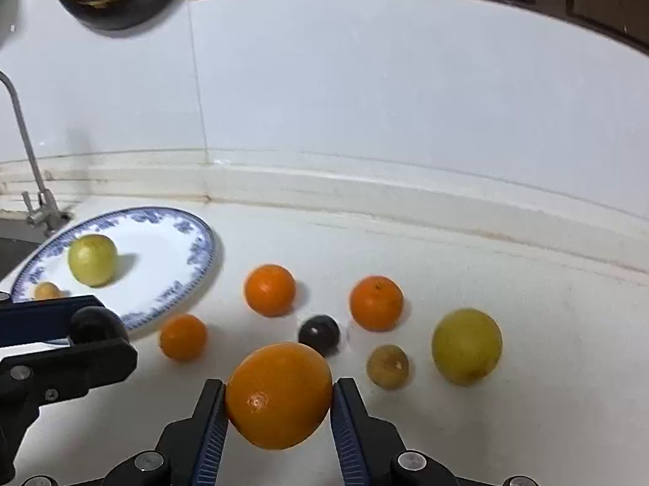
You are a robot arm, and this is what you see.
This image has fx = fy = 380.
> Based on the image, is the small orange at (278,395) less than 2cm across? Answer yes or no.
No.
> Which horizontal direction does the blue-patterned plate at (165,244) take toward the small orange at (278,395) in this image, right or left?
right
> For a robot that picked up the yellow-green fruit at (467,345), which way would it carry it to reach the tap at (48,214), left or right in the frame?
left
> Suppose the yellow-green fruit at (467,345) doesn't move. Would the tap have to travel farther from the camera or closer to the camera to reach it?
closer
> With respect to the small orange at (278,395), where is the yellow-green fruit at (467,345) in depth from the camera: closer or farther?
farther
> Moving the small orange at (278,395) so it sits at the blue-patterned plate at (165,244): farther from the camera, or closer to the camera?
farther
